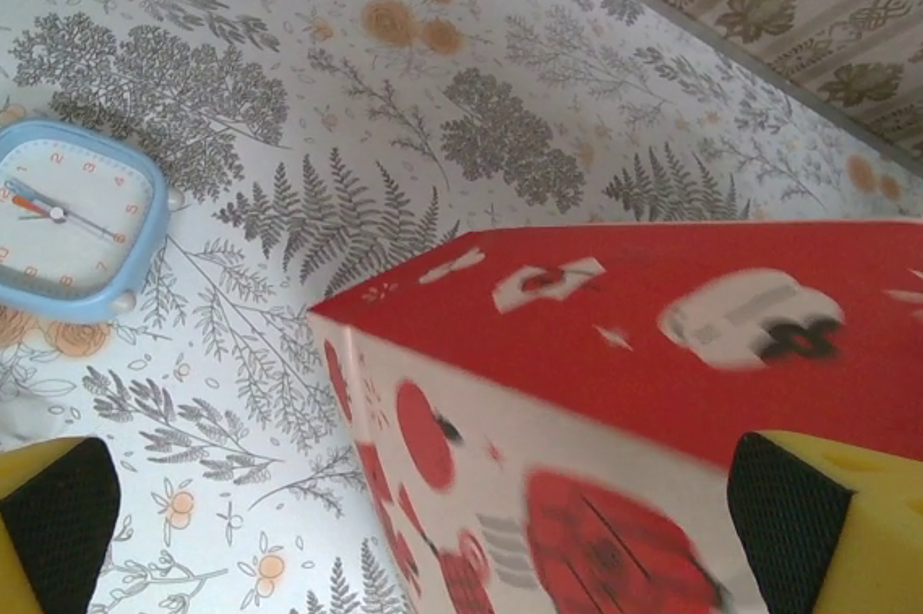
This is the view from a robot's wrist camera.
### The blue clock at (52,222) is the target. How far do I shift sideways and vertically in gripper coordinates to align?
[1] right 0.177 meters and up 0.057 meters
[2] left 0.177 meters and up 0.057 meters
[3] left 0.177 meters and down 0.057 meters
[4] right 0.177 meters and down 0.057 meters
[3]

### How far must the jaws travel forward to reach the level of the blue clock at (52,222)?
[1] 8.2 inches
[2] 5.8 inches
[1]

